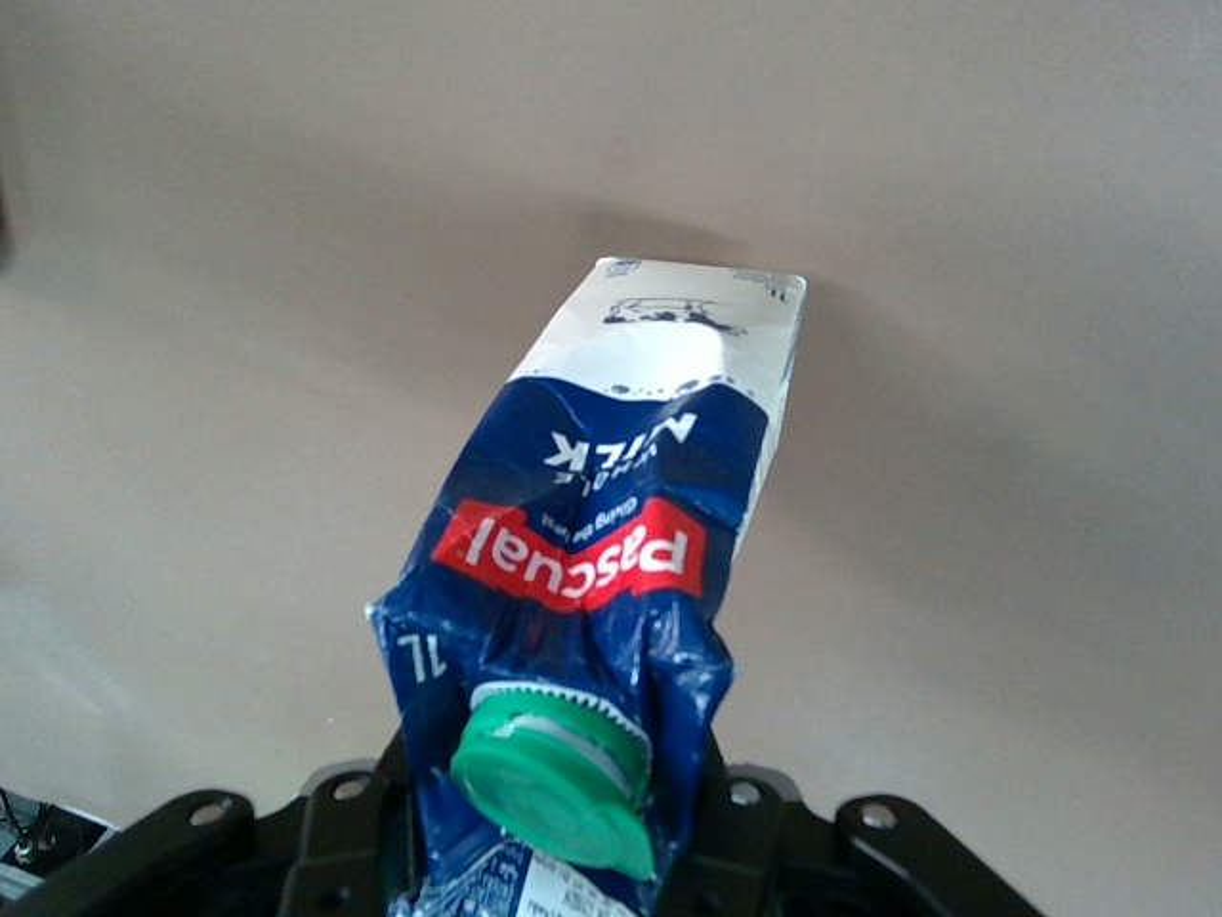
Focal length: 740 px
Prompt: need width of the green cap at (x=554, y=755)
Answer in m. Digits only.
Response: 0.030

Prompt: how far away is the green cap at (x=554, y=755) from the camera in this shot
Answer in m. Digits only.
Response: 0.108

